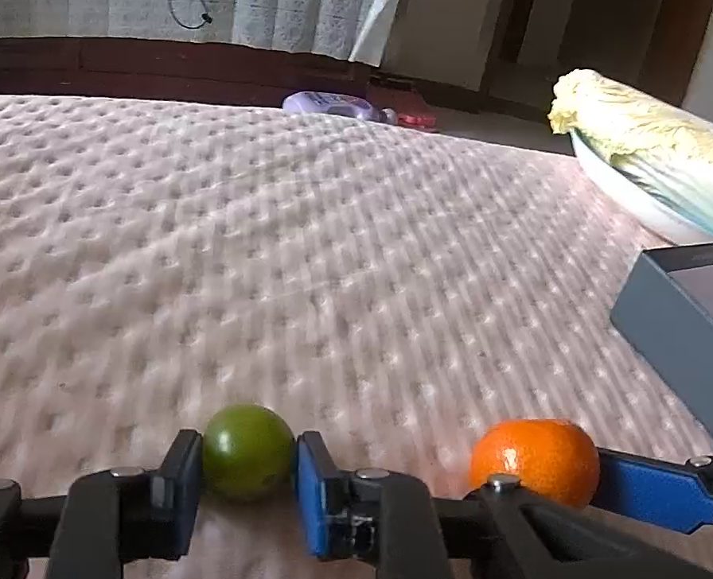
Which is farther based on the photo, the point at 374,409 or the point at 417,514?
the point at 374,409

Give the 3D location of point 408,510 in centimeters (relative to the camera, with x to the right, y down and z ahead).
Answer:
(0.9, 3.6, 9.2)

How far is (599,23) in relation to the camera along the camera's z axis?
2.994m

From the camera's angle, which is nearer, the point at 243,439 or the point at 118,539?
the point at 118,539

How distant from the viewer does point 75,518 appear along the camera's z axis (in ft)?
0.265

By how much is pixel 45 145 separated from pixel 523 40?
11.513ft

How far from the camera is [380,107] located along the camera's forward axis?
1763mm

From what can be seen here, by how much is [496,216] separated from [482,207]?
0.036 ft

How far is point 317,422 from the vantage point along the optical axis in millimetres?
194

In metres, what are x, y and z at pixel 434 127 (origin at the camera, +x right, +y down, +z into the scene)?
(0.272, -0.540, 1.946)

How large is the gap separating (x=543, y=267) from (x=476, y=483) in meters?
0.179

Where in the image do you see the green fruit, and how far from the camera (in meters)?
(247,464), 0.143 meters

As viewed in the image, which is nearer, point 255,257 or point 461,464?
point 461,464

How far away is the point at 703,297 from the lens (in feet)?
1.033

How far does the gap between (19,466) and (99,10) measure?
5.273ft

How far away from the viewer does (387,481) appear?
0.106 meters

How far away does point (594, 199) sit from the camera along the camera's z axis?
0.424 metres

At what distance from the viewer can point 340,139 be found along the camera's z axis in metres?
0.390

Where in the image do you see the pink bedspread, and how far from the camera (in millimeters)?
(171, 253), 249 millimeters
